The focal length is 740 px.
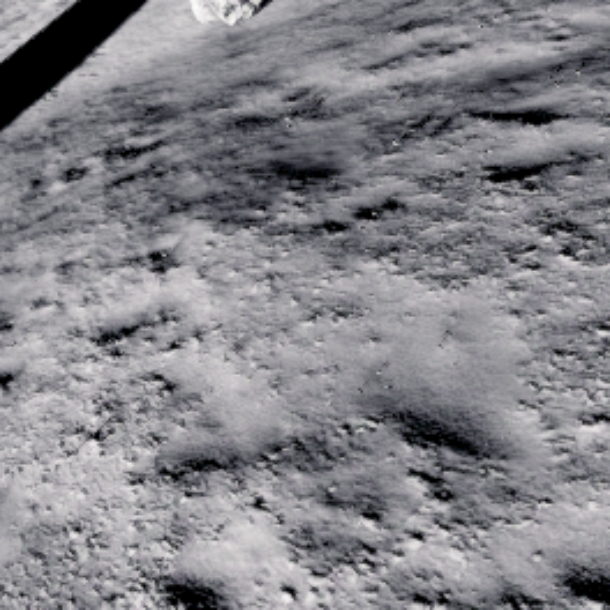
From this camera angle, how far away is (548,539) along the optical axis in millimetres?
4332

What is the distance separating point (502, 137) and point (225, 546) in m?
5.01

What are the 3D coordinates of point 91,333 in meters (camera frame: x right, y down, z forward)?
(-2.23, 0.30, 7.43)

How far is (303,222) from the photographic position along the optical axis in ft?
24.7

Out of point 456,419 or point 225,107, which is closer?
point 456,419

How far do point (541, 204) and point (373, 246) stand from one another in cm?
147

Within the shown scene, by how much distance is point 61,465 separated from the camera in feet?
20.2

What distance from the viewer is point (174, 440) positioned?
580 cm

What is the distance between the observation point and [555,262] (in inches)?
239

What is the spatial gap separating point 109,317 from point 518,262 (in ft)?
13.1

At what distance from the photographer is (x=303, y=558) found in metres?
4.62

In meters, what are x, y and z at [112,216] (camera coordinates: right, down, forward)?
(-2.60, -1.18, 9.62)

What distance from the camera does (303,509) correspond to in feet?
16.1

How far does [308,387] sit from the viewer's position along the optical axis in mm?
5745

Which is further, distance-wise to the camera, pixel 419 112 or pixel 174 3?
pixel 174 3

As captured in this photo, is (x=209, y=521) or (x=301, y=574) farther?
(x=209, y=521)

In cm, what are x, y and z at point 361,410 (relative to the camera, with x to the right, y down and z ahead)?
(38, 76, 542)

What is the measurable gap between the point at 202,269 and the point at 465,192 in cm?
263

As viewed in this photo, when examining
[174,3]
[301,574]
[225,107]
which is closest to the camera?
[301,574]

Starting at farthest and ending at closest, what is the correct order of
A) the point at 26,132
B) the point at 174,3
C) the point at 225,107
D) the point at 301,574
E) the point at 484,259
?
1. the point at 174,3
2. the point at 26,132
3. the point at 225,107
4. the point at 484,259
5. the point at 301,574

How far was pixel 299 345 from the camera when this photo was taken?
6.14 meters

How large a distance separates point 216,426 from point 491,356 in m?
2.11

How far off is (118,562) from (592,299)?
393 centimetres
